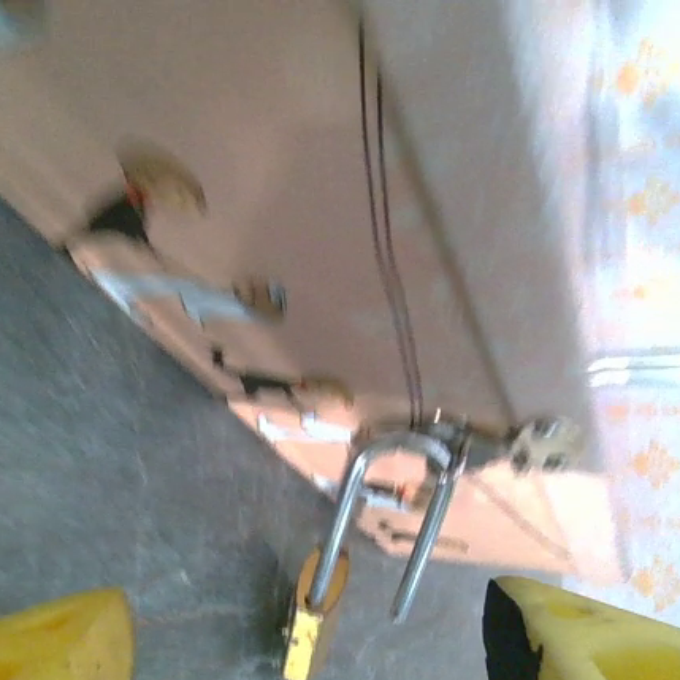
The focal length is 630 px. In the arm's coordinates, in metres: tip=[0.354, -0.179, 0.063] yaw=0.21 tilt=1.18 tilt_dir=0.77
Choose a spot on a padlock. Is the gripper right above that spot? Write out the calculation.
Padlock: pixel (317, 590)
Where the gripper would land: (76, 577)
Offset right in the image: about 0.056 m
Offset up in the image: about -0.014 m
Image right, in the arm's axes = (cos(yaw), sin(yaw)) = (cos(0.21), sin(0.21)) = (0.978, 0.208)
Image up, in the arm's axes = (-sin(yaw), cos(yaw)) = (-0.208, 0.978)
Move = offset right * image right + offset up * image up = 0.056 * (0.978, 0.208) + (-0.014) * (-0.208, 0.978) = (0.058, -0.002) m
Goal = tip + move = (0.354, -0.179) + (0.058, -0.002) = (0.412, -0.181) m
Length of the move = sqrt(0.058^2 + (-0.002)^2) = 0.058 m
Lined up (within 0.02 m)? 0.058 >= 0.02, so no
